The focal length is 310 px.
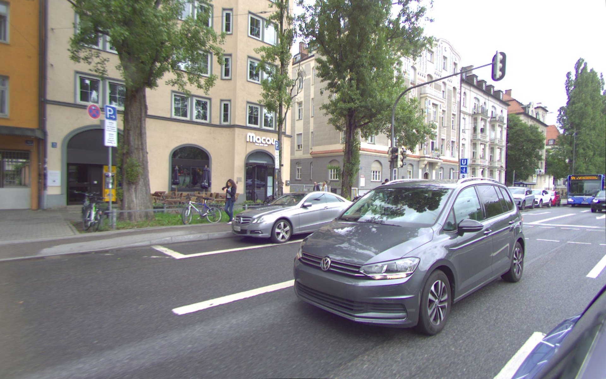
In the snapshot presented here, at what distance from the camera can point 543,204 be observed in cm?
2613

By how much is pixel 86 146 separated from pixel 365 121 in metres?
15.5

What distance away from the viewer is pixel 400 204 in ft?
17.6

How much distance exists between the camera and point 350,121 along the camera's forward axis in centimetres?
1814

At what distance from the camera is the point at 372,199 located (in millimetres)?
4974

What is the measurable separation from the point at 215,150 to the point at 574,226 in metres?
18.9

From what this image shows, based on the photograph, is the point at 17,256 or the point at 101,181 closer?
the point at 17,256

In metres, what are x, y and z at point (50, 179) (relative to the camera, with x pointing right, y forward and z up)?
(-12.35, 15.55, 0.32)

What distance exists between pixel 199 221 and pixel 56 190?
9.62 metres

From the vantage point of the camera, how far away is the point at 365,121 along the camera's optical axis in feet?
59.4

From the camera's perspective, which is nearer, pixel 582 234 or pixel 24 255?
pixel 24 255

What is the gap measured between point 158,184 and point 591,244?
63.6ft

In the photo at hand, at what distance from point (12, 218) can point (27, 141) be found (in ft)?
15.6

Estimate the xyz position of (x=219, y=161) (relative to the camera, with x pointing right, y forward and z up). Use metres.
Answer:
(-5.35, 21.19, 1.60)

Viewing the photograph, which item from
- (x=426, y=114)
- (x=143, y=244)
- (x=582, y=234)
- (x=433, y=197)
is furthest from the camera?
(x=426, y=114)

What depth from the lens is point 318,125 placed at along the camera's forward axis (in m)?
35.5

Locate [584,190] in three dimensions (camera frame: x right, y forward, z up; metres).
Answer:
(27.72, 30.41, -0.45)

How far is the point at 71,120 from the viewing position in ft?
52.7

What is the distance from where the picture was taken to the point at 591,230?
36.1 ft

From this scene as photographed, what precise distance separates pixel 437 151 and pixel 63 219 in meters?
37.8

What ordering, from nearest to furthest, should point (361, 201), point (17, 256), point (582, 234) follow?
point (361, 201) < point (17, 256) < point (582, 234)

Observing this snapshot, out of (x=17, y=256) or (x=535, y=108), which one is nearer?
(x=17, y=256)

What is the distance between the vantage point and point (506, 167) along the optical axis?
54.3 m
